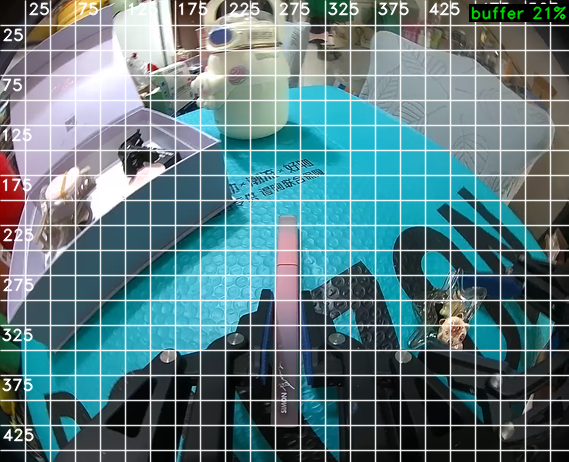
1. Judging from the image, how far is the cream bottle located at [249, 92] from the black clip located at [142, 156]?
Approx. 12.5 cm
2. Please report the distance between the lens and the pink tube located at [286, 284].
Approx. 12.0 cm
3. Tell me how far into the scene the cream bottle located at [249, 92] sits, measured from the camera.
Approx. 18.4 cm
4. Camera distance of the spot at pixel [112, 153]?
Approx. 22.2 cm
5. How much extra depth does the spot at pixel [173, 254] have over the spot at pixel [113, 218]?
Approx. 4.5 cm
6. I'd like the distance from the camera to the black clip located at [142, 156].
Approx. 17.2 cm
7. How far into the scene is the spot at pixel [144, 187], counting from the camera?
Approx. 10.9 cm
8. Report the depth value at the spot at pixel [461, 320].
Approx. 8.1 cm
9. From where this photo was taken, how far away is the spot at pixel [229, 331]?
Approx. 11.5 cm
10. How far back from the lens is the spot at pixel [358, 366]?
Approx. 6.1 cm
